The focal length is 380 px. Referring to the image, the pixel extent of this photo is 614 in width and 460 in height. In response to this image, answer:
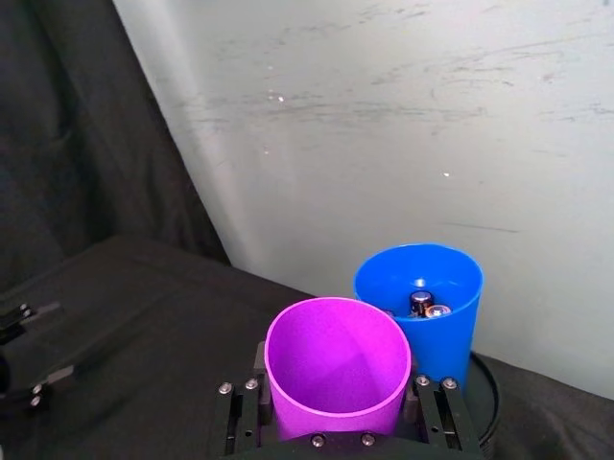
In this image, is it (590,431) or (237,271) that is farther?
(237,271)

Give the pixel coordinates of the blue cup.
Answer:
(422, 317)

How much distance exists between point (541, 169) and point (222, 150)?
701mm

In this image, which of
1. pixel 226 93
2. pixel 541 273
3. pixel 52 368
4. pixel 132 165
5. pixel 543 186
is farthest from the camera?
pixel 132 165

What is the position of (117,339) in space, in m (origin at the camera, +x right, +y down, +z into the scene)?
(-0.249, 0.144, 0.494)

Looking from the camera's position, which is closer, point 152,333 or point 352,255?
point 152,333

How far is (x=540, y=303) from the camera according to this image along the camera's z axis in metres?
0.62

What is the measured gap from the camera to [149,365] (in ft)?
1.44

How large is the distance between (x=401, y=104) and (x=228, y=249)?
30.33 inches

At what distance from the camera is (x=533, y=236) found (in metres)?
0.57

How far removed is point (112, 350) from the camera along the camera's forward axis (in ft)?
1.57

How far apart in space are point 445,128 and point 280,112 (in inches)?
13.27

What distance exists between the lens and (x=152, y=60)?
0.93 metres

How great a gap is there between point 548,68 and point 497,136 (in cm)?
10.2

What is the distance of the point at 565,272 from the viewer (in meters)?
0.56

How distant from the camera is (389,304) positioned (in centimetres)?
22.5

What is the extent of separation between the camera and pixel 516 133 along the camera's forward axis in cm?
50.9

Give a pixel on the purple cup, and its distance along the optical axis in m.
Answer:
[336, 368], 0.163 m

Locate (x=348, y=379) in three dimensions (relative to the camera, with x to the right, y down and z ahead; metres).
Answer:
(0.018, 0.065, 0.164)
